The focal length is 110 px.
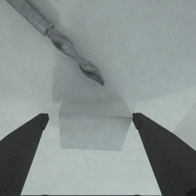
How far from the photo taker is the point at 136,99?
12.8 cm

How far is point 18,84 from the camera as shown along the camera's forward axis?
4.27 inches

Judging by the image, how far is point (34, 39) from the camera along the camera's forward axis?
90mm

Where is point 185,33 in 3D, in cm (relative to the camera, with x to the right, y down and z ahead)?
(7.1, -5.3, 9.8)

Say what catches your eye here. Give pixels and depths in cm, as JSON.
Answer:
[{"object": "block", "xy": [93, 124], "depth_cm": 10.5}]

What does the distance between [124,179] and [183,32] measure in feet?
0.787

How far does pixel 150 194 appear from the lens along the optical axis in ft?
0.843

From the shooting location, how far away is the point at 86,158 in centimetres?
17.8

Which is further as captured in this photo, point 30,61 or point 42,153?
point 42,153

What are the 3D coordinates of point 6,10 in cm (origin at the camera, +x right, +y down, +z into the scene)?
(-6.8, -6.5, 7.9)

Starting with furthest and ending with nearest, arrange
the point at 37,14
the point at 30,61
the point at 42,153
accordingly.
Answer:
the point at 42,153 > the point at 30,61 > the point at 37,14

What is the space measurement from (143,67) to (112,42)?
37 mm

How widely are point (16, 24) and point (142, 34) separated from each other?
100mm

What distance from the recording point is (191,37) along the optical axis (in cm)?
10.0

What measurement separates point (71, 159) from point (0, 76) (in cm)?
15.1

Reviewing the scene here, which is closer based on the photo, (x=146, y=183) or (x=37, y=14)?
(x=37, y=14)

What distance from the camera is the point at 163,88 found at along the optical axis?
4.86 inches

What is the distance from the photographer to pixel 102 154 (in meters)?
0.175
